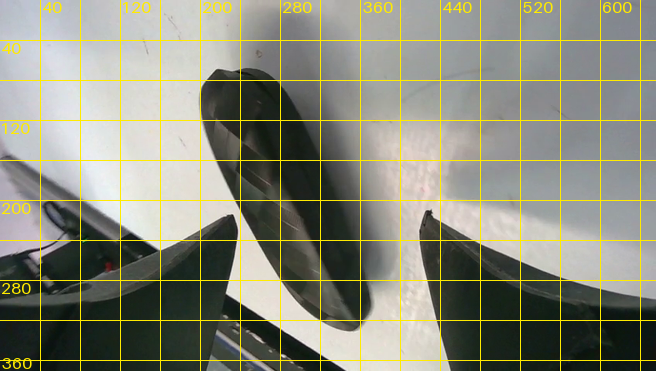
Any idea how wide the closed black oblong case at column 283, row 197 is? It measures about 5.1 centimetres.
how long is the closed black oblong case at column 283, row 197 I'd guess 15.2 centimetres.
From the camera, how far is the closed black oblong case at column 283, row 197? It's roughly 15.4 centimetres from the lens.
